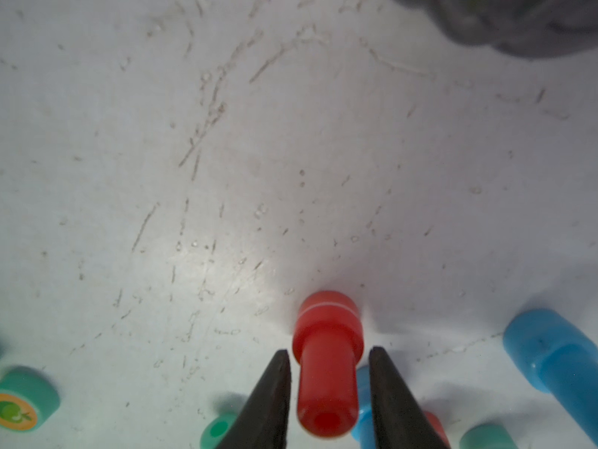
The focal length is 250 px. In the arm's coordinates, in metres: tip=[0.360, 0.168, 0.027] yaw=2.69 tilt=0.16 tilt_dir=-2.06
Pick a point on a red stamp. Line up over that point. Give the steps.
Red stamp: at (324, 369)
Spot straight below the gripper: (330, 362)
Error right in the picture ≈ -0.003 m
Error up in the picture ≈ 0.014 m (measured parallel to the ground, though from here the point appears below the landing spot)
Picture right, in the arm's axes = (cos(yaw), sin(yaw)) = (cos(2.69), sin(2.69)) = (-0.900, 0.436)
Picture up, in the arm's axes = (-sin(yaw), cos(yaw)) = (-0.436, -0.900)
Move = error right × picture right + error up × picture up = -0.003 × (-0.900, 0.436) + 0.014 × (-0.436, -0.900) = (-0.003, -0.014) m
Goal = tip + move = (0.360, 0.168) + (-0.003, -0.014) = (0.357, 0.154) m
Length of the move = √((-0.003)² + (-0.014)²) = 0.014 m
Lined up already (within 0.02 m)? 0.014 < 0.02, so yes
